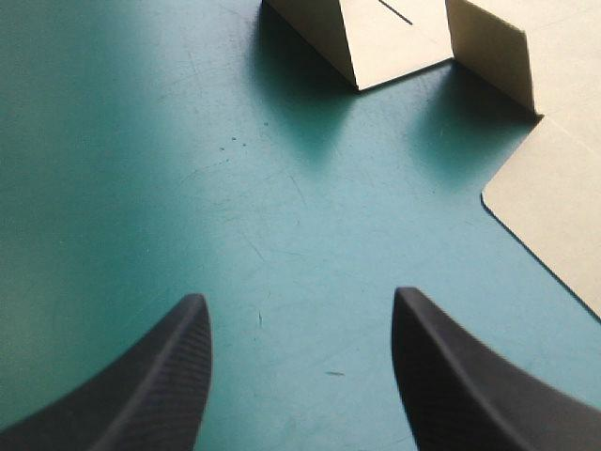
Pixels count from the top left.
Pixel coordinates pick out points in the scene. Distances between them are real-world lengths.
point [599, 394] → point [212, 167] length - 10.6 inches
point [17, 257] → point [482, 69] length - 14.7 inches
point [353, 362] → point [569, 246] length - 6.3 inches
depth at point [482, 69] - 15.4 inches
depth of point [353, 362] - 9.9 inches
